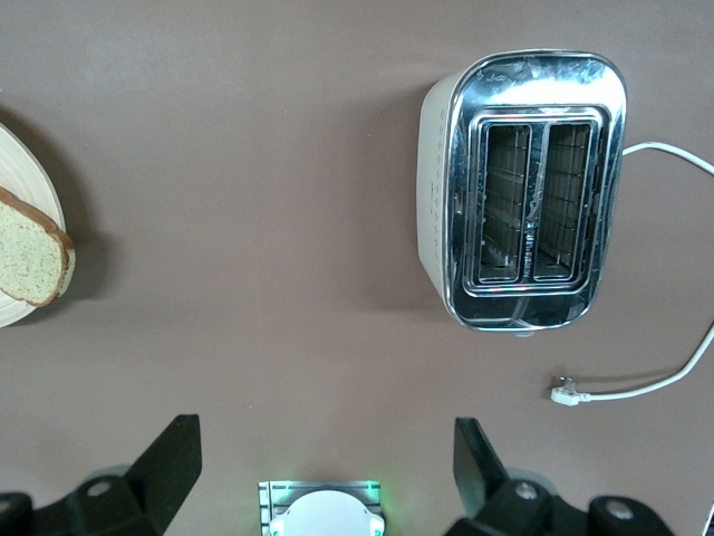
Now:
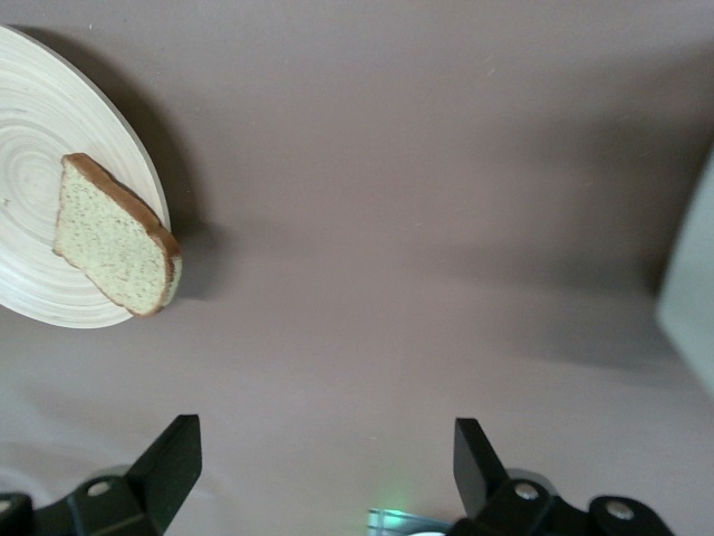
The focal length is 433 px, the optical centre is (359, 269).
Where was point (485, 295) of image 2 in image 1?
[312, 265]
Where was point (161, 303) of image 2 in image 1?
[57, 289]
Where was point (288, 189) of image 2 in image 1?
[159, 199]
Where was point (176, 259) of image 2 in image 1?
[71, 252]
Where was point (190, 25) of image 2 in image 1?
[80, 88]
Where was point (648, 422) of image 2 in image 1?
[446, 351]
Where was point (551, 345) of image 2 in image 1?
[365, 298]
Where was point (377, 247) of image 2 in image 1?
[229, 237]
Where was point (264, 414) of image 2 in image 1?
[155, 402]
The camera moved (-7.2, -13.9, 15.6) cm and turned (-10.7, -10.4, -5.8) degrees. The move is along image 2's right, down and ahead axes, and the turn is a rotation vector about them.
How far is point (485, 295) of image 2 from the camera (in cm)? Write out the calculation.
In image 1: (312, 265)
Lens distortion: small
Without the rotation = (312, 265) rotated by (10.7, 10.4, 5.8) degrees = (396, 182)
Shift in y = 182 - 295 = -113 px
Pixels from centre = 182 - 269 = -87 px
Depth = (focal length * move down - pixels from centre * move ahead) / shift = (433 * (-13.9) - (-87) * 15.6) / (-113) = (-6018.7 - (-1357.2)) / (-113) = -4661.5 / (-113) = 41.3 cm
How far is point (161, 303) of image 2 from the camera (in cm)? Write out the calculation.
In image 1: (57, 289)
Lens distortion: small
Without the rotation = (57, 289) rotated by (10.7, 10.4, 5.8) degrees = (162, 185)
Shift in y = 185 - 303 = -118 px
Pixels from centre = 185 - 269 = -84 px
Depth = (focal length * move down - pixels from centre * move ahead) / shift = (433 * (-13.9) - (-84) * 15.6) / (-118) = (-6018.7 - (-1310.4)) / (-118) = -4708.3 / (-118) = 39.9 cm
